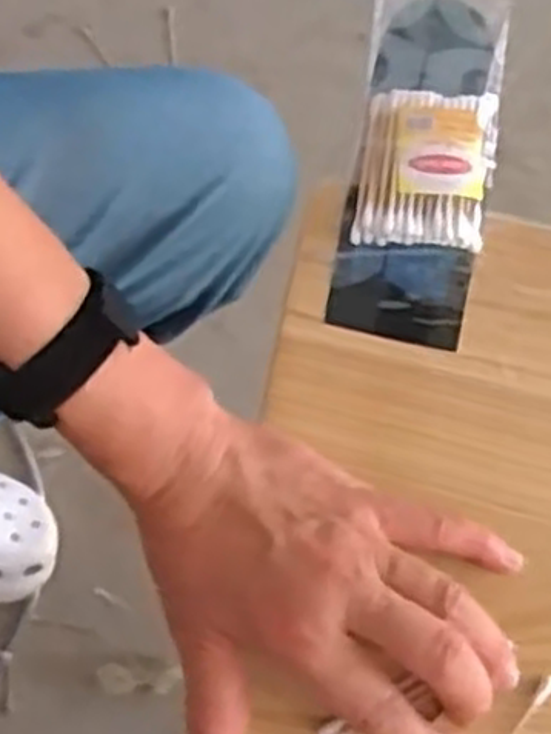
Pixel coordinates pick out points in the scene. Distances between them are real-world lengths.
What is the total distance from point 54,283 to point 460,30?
24.9cm

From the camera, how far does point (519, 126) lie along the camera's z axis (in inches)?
41.31

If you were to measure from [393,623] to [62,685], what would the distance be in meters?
0.591

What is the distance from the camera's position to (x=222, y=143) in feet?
1.827

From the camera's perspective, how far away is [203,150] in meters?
0.553

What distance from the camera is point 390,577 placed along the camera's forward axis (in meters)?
0.416

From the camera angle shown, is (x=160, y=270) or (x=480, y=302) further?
(x=160, y=270)

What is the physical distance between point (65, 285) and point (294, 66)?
2.308ft

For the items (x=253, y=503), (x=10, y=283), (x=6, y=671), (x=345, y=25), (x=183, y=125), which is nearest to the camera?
(x=10, y=283)

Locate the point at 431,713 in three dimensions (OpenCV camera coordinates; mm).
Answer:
(61, 135, 436)

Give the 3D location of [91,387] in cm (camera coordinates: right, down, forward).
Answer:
(-6.8, 0.7, 39.2)

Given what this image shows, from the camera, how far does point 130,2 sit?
1.034 meters

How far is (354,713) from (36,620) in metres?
0.570

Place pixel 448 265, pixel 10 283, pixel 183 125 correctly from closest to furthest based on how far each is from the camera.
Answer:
pixel 10 283, pixel 448 265, pixel 183 125

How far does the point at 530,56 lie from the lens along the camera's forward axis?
3.425ft

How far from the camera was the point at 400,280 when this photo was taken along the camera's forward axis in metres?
0.478

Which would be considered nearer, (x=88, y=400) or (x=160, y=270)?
(x=88, y=400)

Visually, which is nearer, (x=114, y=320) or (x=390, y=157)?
(x=114, y=320)

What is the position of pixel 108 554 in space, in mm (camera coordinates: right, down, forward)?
(-148, 164, 950)

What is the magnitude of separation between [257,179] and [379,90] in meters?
0.102

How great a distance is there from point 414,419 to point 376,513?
0.168 feet

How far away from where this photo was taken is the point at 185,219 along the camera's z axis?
556 mm

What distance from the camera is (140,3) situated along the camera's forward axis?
3.387 ft
